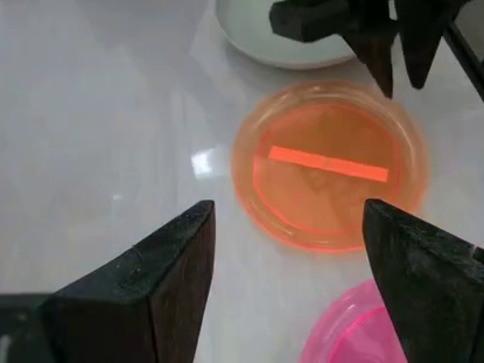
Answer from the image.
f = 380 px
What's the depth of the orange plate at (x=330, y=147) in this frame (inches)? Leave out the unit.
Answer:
13.1
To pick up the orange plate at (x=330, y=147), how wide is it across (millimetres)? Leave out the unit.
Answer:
164
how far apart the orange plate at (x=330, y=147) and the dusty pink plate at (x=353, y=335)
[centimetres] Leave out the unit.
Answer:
15.0
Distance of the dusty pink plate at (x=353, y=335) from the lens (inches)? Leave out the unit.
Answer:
10.2
